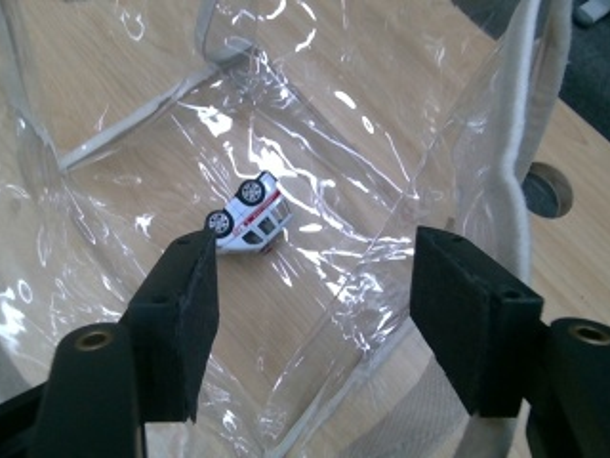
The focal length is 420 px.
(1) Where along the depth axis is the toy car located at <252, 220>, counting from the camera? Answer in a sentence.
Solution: Along the camera's viewing axis, the toy car located at <252, 220> is 248 mm out.
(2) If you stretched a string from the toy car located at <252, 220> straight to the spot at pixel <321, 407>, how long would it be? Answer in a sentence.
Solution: The direct distance between the toy car located at <252, 220> and the spot at pixel <321, 407> works out to 122 mm.
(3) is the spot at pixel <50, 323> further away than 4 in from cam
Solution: yes
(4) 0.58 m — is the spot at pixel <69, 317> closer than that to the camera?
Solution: yes
